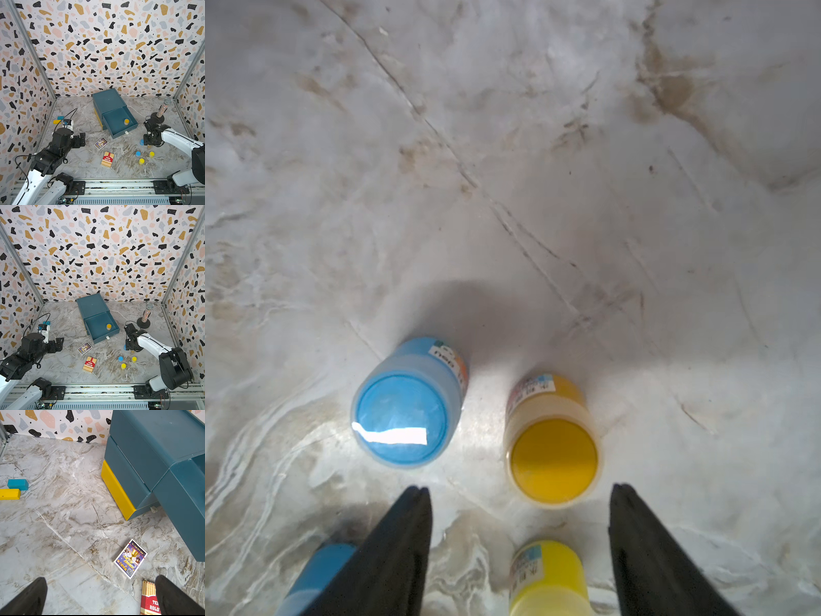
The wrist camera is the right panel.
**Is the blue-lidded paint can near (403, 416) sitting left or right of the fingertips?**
Left

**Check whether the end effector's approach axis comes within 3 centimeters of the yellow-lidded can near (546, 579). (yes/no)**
No

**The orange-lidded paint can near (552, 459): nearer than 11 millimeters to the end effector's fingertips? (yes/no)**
No

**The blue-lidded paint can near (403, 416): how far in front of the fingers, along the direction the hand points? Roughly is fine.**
2 centimeters

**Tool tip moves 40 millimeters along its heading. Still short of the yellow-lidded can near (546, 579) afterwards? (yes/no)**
No

